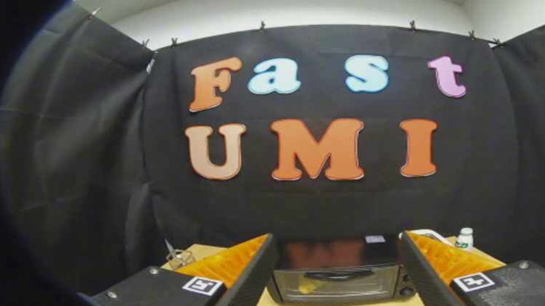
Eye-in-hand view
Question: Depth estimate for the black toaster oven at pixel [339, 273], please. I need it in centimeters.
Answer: About 50.2 cm.

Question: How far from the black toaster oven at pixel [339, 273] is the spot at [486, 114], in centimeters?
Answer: 100.9 cm

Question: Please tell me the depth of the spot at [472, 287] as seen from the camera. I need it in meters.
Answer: Maybe 0.049 m.

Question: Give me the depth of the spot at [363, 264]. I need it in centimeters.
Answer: Depth: 51.7 cm.

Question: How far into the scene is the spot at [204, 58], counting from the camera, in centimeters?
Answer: Looks like 108.6 cm.

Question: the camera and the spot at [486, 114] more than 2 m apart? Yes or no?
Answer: no

